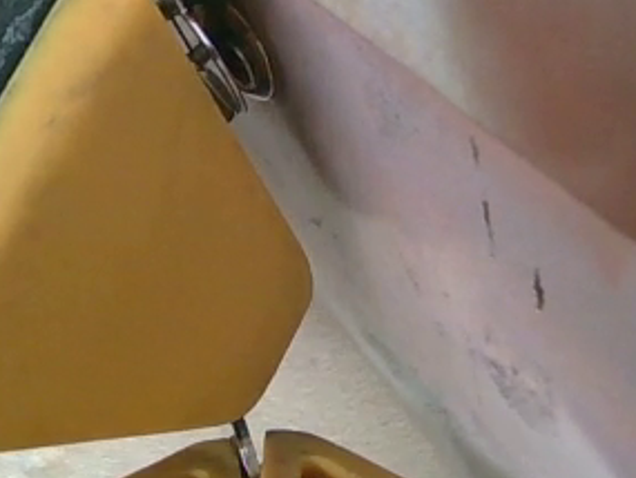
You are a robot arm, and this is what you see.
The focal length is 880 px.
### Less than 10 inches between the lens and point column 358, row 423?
yes

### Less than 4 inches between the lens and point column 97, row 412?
yes

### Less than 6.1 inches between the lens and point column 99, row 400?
yes

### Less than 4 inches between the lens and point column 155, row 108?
yes

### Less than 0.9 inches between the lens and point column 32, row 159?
no

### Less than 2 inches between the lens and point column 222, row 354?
no

